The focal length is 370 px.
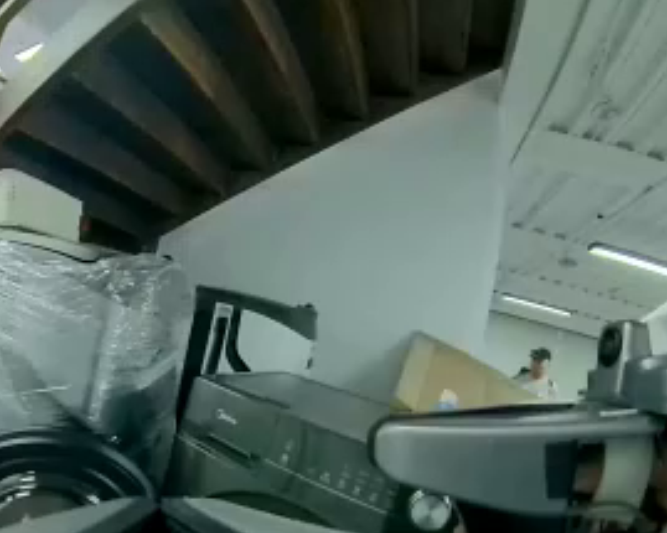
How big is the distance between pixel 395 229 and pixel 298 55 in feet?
2.758

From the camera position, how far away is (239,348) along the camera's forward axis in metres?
1.372

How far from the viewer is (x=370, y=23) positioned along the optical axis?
1.472m

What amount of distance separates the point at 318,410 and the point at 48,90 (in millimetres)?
1164

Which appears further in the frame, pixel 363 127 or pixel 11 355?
pixel 363 127

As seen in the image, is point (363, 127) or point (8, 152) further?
point (363, 127)

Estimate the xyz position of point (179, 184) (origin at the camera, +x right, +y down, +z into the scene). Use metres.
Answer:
(-0.764, -0.451, 1.852)

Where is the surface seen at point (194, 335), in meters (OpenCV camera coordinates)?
(-0.516, 0.266, 1.363)

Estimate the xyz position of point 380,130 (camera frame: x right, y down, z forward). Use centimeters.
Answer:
(24.8, -65.0, 191.4)

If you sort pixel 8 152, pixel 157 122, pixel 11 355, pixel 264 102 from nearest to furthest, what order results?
pixel 11 355, pixel 8 152, pixel 157 122, pixel 264 102

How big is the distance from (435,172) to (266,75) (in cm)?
88.2

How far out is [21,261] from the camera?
59.2 cm

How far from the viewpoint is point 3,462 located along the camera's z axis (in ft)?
1.332

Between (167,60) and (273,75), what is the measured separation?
42.5cm

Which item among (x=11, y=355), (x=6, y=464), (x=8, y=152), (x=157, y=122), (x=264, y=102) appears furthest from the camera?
(x=264, y=102)

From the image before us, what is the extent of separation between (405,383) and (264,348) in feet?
1.704

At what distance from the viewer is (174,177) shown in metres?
1.751

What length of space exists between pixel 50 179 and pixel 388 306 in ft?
5.050

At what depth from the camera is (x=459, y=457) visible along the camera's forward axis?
14.1 cm

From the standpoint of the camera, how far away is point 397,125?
6.262 feet

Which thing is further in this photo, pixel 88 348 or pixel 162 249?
pixel 162 249

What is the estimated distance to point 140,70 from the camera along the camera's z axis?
110.9 centimetres

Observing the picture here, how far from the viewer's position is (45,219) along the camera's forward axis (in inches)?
31.85
